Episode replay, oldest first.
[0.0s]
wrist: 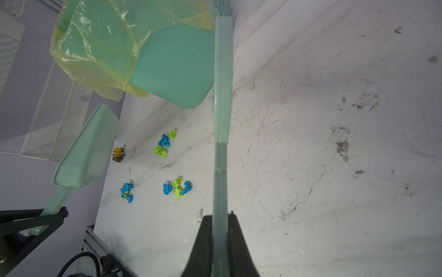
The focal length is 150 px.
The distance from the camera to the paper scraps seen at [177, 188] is 37.7 centimeters.
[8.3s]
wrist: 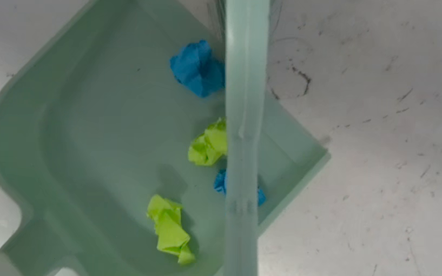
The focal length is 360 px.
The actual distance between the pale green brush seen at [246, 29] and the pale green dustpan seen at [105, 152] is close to 15.7 centimeters.
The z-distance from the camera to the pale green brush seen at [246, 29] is 8.2 centimeters.
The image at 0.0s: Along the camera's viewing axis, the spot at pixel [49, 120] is 51.8 centimeters out.
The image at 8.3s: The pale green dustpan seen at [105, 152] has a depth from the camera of 21.7 centimeters.
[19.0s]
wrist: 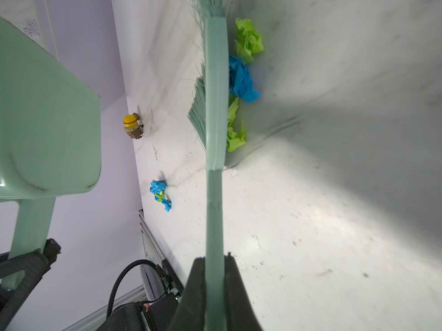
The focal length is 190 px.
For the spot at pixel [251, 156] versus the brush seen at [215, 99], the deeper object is the spot at pixel [251, 156].
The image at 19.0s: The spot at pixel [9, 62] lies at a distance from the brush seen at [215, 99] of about 16.4 centimeters.
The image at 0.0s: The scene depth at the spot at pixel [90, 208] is 63.6 centimeters.
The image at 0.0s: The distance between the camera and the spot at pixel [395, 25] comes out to 21.9 centimeters.
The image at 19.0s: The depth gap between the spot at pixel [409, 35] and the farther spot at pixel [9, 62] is 5.3 centimeters.
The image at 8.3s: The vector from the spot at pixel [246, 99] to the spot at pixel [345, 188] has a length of 12.2 centimeters.
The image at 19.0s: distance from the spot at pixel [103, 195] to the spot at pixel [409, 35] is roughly 63.0 centimeters
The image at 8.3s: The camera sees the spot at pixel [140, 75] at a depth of 20.9 centimeters.
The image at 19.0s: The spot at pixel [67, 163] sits 17.7 centimeters from the camera.
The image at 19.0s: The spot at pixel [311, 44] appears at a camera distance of 9.9 centimeters.
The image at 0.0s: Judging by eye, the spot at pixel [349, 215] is 20.3 centimeters from the camera.
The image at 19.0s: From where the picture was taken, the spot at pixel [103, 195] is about 53.0 centimeters away.
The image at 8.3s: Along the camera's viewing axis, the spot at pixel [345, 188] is 19.0 centimeters out.
